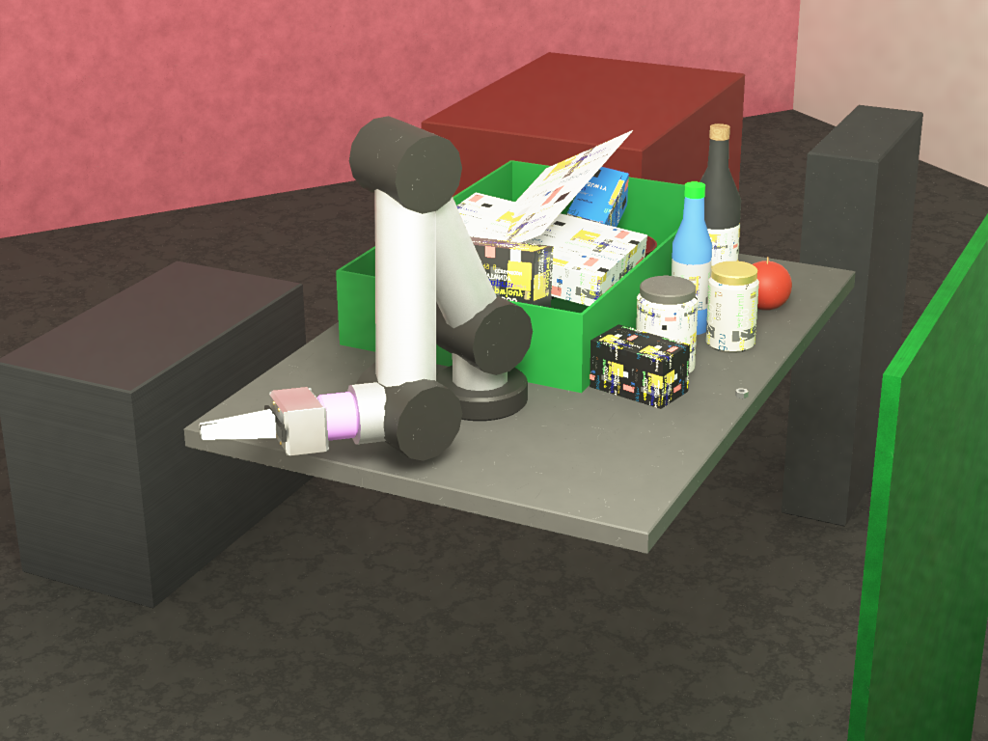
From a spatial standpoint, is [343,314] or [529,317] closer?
[529,317]

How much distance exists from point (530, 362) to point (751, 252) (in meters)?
3.18

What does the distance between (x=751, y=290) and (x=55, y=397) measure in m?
1.61

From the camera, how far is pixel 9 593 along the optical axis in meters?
3.63

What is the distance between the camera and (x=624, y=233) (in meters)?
2.69

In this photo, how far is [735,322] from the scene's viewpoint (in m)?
2.50

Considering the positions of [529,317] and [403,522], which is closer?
[529,317]

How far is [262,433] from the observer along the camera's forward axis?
212.8 cm

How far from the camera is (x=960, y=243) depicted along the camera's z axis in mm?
5546

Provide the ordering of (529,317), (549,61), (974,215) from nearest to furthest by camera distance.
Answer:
(529,317)
(549,61)
(974,215)

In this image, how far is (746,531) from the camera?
12.629 feet

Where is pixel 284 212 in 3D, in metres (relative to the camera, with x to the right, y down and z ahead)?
(-0.729, -0.548, 5.871)

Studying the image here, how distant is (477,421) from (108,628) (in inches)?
58.45

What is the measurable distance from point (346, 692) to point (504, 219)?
1092 millimetres

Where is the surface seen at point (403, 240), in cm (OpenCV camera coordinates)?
(-11.4, -16.4, 213.8)

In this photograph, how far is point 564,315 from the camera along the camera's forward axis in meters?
2.37

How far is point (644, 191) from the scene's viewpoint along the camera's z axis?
290.6 centimetres
